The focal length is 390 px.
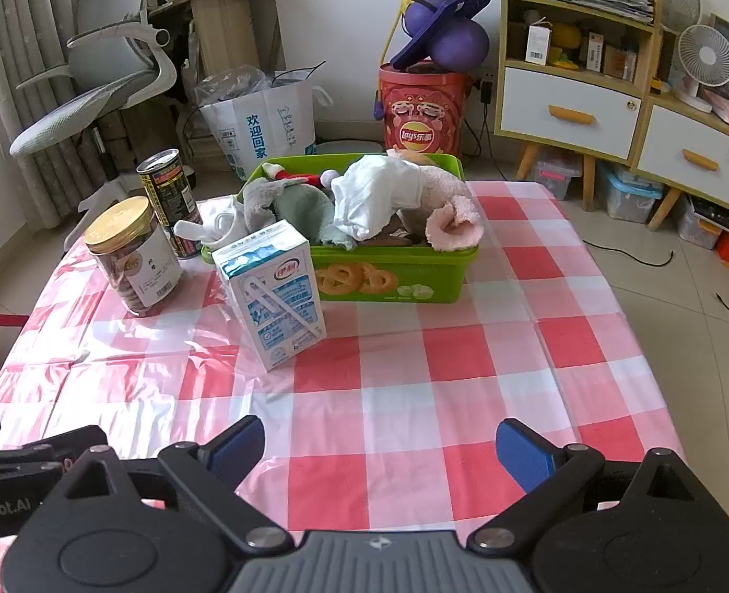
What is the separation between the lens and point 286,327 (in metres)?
0.30

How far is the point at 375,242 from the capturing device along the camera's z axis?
1.005 ft

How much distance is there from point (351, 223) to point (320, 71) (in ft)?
4.01

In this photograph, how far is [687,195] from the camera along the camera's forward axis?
0.82 meters

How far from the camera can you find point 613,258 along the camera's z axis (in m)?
0.84

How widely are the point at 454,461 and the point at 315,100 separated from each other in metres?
1.32

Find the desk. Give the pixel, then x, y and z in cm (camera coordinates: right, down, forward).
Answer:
[376, 387], at (0.9, 7.0, 29.5)

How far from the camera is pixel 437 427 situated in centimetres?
26.6

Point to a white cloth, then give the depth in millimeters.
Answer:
[376,194], 286 millimeters

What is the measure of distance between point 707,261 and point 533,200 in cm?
85.6

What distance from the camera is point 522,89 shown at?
0.81 metres

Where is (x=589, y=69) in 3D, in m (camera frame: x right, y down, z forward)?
(0.593, -0.633, 0.791)

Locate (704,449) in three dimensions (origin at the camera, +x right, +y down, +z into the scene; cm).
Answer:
(63.0, 26.5, 46.9)

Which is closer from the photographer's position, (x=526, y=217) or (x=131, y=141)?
(x=526, y=217)

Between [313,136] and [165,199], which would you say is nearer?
[165,199]

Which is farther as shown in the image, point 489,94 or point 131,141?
point 131,141

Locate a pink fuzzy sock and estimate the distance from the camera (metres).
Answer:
(455, 220), 0.312 metres

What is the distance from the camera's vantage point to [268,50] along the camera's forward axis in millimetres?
1259

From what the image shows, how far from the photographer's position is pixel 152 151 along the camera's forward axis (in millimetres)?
1529

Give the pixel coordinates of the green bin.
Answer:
(392, 277)

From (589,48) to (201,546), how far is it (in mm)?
1176

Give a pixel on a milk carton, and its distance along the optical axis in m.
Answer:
[277, 293], 0.276 m
